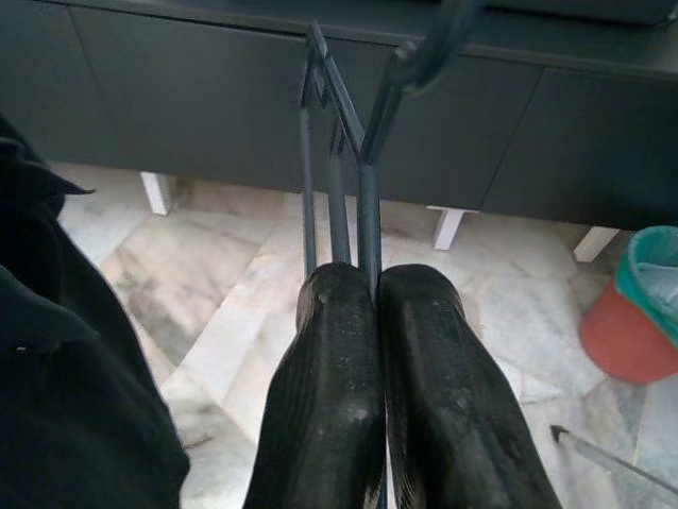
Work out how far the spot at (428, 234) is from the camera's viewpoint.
113.9 cm from the camera.
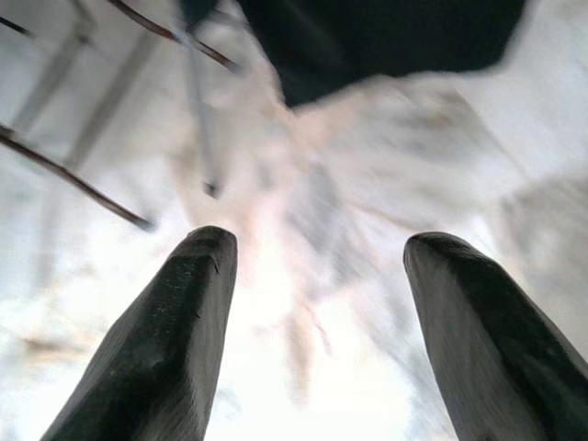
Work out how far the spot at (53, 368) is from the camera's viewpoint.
85.2 cm from the camera.
